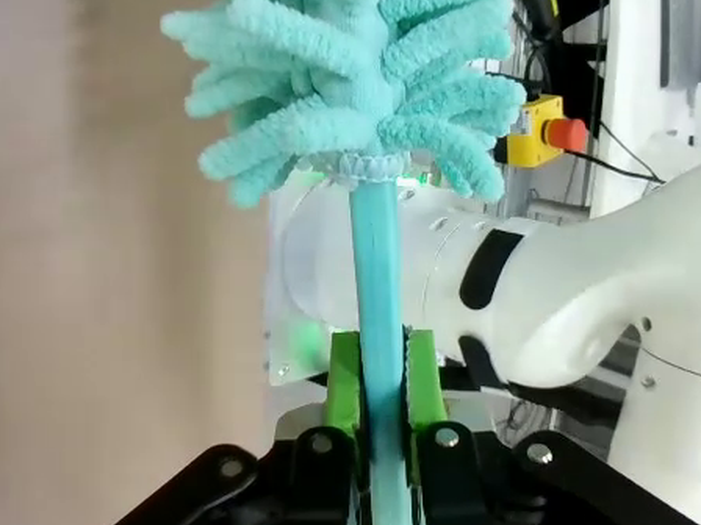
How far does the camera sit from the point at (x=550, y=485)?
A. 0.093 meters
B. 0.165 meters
A. 0.093 meters
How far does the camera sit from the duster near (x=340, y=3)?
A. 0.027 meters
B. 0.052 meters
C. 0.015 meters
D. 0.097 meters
D. 0.097 meters
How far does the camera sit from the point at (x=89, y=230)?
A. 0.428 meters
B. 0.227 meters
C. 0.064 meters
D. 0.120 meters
B. 0.227 meters
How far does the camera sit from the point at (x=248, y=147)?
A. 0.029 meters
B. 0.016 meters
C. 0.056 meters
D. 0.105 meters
D. 0.105 meters
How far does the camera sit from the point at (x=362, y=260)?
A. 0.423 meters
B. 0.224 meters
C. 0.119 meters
C. 0.119 meters
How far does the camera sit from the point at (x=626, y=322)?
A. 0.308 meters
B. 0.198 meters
A. 0.308 meters
